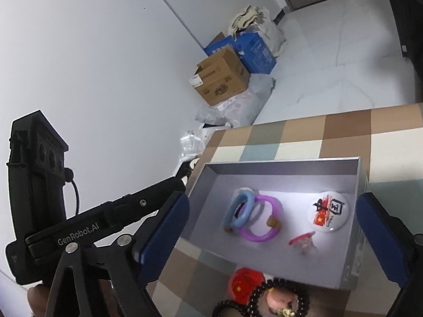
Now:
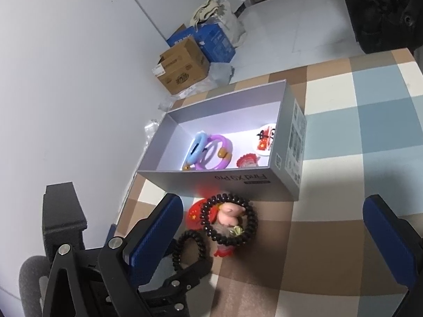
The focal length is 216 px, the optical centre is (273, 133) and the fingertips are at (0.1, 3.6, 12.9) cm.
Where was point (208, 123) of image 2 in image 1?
[255, 180]
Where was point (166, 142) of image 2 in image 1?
[205, 197]
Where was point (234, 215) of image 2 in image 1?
[285, 301]
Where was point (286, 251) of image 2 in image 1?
out of view
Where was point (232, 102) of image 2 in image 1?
[288, 168]
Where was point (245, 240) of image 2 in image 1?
out of view
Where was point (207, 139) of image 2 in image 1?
[254, 200]
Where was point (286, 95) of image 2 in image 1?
[358, 176]
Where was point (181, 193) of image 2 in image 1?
[222, 256]
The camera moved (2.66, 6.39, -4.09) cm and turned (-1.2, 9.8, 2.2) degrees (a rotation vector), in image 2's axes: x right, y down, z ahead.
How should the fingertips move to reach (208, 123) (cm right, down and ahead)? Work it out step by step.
In image 1: (255, 180)
Lens distortion: small
Corrected for the turn = (255, 180) rotated by (1.2, -9.8, -2.2) degrees = (219, 178)
Parallax in y = 178 − 123 = 55 px
Pixels from centre = 178 − 133 = 45 px
Depth = (focal length × move down − pixels from centre × move ahead) ÷ parallax = (216 × 6.39 − 45 × (-4.09)) ÷ 55 = (1380.24 − (-184.05)) ÷ 55 = 1564.29 ÷ 55 = 28.4 cm
Right of the camera ≈ -8.9 cm
Down from the camera ≈ -1.3 cm
Offset = (right, down, depth) − fingertips = (-8.9, -1.3, 28.4) − (0.1, 3.6, 12.9) = (-9.0, -4.9, 15.5) cm
Between the fingers? no
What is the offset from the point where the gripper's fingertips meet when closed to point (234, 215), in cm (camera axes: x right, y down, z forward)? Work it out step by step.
In image 1: (285, 301)
Lens distortion: too large to triangulate
Depth by eye ≈ 18.4 cm
Right of the camera ≈ -3.6 cm
Down from the camera ≈ 7.4 cm
Offset = (right, down, depth) − fingertips = (-3.6, 7.4, 18.4) − (0.1, 3.6, 12.9) = (-3.7, 3.8, 5.5) cm
Between the fingers? no
